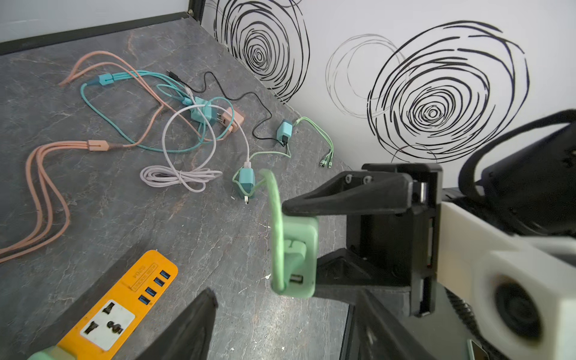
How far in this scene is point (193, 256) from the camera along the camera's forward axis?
1.024ft

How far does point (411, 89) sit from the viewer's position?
504 mm

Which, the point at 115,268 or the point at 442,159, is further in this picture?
the point at 442,159

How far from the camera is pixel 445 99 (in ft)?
1.60

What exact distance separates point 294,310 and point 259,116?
0.42 m

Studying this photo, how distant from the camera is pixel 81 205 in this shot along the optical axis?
0.27 m

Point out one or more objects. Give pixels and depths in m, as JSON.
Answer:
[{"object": "plug", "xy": [295, 258], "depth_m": 0.108}]

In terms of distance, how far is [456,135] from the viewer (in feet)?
1.72

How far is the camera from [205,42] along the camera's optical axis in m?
0.54

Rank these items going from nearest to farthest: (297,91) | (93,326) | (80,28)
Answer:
(93,326) < (80,28) < (297,91)

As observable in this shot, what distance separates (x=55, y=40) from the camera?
13.85 inches

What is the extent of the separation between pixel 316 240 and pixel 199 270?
266 millimetres

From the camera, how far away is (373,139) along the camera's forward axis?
2.034 feet

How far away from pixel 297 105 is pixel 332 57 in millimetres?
167

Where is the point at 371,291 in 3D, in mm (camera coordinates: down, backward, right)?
(63, -126, 54)

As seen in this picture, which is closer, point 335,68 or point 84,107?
point 84,107

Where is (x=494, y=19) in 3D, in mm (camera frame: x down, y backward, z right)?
(-292, -382, 397)

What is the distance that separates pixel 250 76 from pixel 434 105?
0.49m
